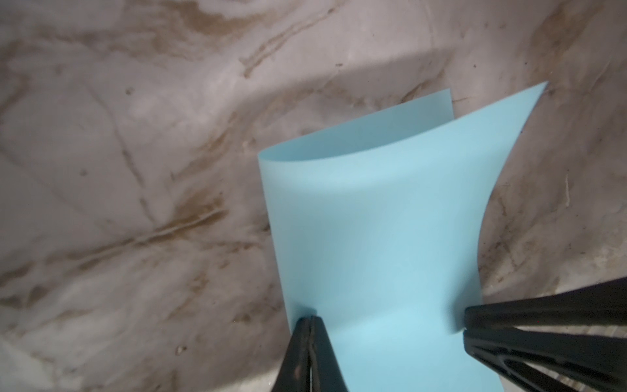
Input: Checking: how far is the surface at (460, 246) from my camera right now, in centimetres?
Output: 10.8 cm
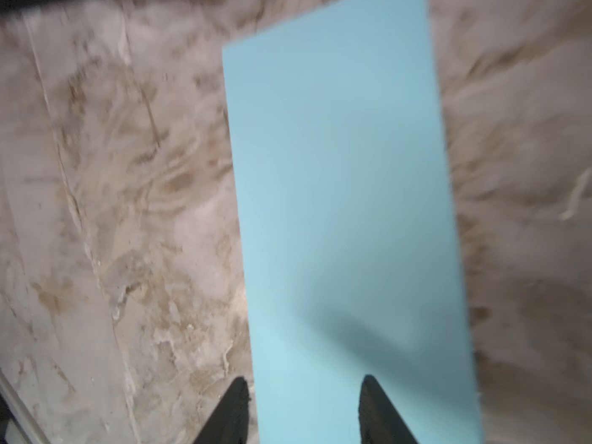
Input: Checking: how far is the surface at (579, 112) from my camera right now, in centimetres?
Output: 9.4 cm
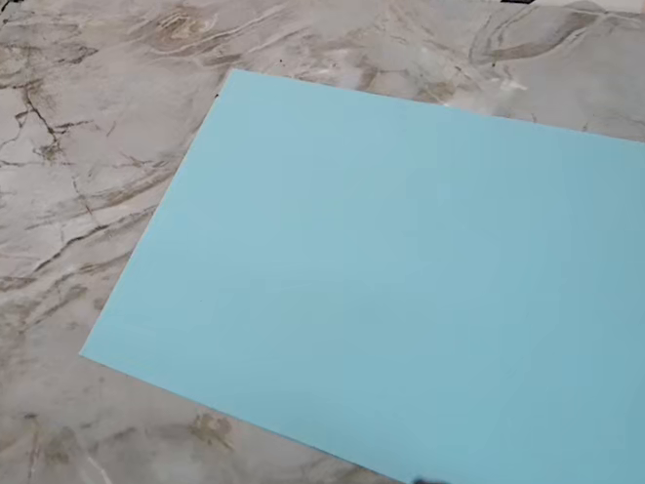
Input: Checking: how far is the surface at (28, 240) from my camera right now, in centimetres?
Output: 26.2 cm
